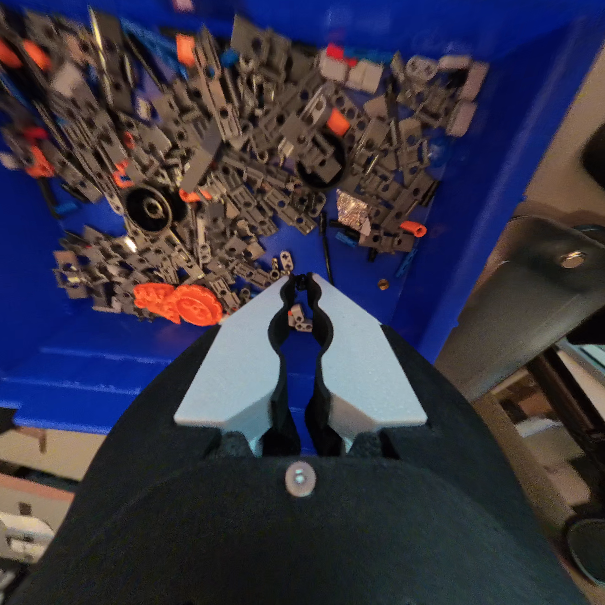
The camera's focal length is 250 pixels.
How much distance separates the camera from the small black pin located at (300, 282)?
A) 99.5 centimetres B) 14.5 centimetres C) 52.3 centimetres D) 27.5 centimetres
-> B
Please tell me whether the blue bin located at (82, 366) or the spot at pixel (19, 578) is farther from the camera.
A) the spot at pixel (19, 578) B) the blue bin located at (82, 366)
-> A
Would you say the spot at pixel (148, 66) sits under 20 centimetres away from the camera?
A) Yes B) No
-> A
How far away from the viewer does the spot at pixel (237, 301) sit?
A) 12.5 centimetres B) 32.0 centimetres C) 7.9 centimetres D) 20.0 centimetres
-> D
what is distance of the spot at pixel (212, 285) to the camera
A) 19.5 centimetres B) 28.2 centimetres
-> A
does the camera sit more than 9 centimetres from the spot at pixel (84, 250)
A) No B) Yes
-> B
